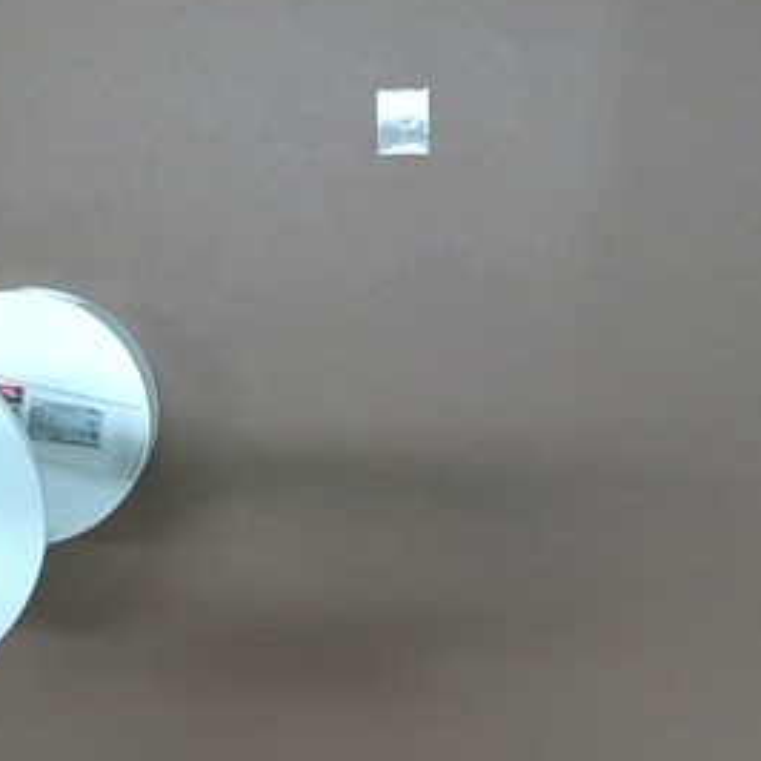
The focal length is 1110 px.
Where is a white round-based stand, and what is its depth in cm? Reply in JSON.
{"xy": [78, 381], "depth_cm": 50.4}
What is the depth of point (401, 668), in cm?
56.5
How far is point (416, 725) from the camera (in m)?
0.570
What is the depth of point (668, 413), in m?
0.541
